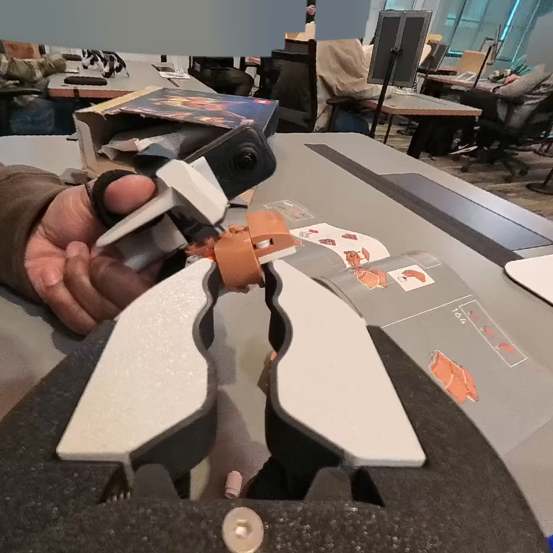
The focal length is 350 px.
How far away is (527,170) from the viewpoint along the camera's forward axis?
3.830 m

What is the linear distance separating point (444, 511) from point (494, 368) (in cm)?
24.4

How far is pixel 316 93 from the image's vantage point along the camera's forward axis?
6.939 feet

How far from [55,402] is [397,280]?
0.873ft

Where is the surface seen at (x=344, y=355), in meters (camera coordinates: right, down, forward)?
(0.016, 0.019, 0.087)

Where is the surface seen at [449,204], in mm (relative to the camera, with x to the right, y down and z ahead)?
(252, -106, 551)

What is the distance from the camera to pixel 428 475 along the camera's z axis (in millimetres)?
63

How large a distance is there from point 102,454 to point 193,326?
3.8 centimetres

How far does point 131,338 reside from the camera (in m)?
0.085

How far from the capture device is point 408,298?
0.923ft

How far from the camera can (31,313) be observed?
250mm

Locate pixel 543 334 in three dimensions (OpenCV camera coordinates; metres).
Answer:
(0.224, 0.050, 0.321)

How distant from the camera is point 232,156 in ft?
0.879

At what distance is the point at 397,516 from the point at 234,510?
0.026 meters

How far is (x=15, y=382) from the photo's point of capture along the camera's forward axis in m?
0.202

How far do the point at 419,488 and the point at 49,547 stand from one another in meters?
0.058

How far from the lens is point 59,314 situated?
0.217 m
